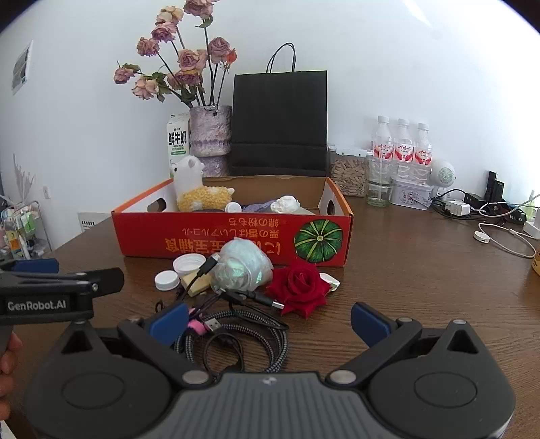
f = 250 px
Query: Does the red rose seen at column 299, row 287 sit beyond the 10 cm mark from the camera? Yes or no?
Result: yes
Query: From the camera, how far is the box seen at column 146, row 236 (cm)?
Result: It's about 31.5 cm away.
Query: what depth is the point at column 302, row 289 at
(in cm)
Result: Its depth is about 23.2 cm.
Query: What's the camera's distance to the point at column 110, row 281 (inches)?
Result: Roughly 5.8 in from the viewpoint.
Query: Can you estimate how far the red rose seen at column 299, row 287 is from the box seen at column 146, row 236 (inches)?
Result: I get 8.6 in.
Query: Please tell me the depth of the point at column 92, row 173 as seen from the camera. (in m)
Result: About 0.931 m from the camera.
